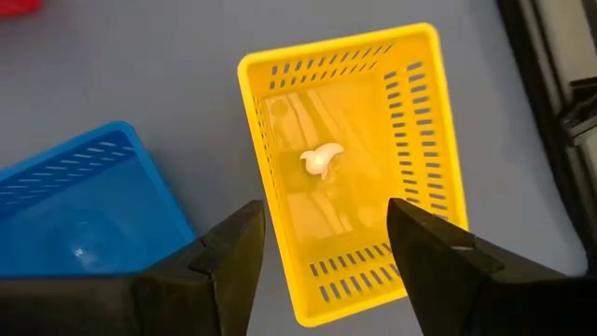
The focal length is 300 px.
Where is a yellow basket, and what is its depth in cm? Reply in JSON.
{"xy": [410, 141], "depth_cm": 20.6}
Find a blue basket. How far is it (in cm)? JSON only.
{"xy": [84, 201], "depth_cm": 19.5}
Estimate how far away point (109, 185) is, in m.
0.20
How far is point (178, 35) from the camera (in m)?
0.20
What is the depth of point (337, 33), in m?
0.22
